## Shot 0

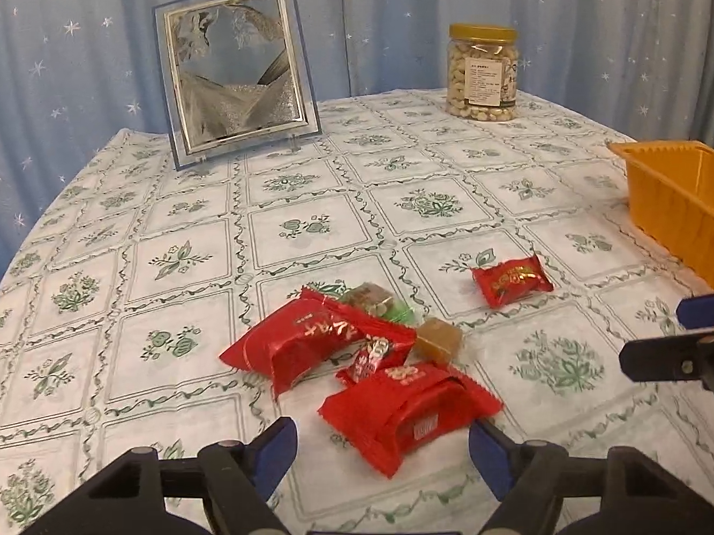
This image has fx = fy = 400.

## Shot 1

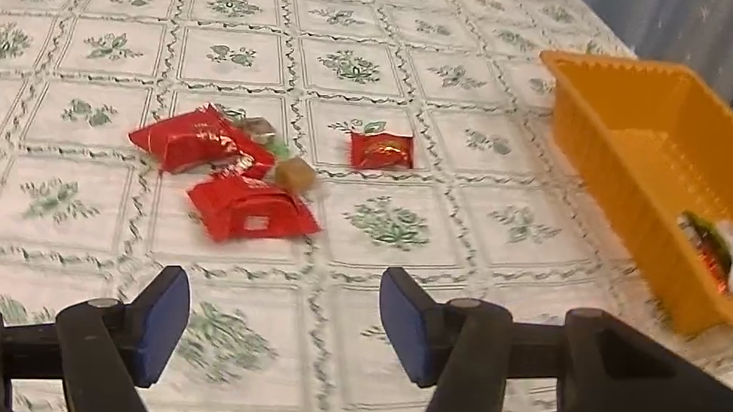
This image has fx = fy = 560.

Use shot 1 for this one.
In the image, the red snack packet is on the left.
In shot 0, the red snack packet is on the right.
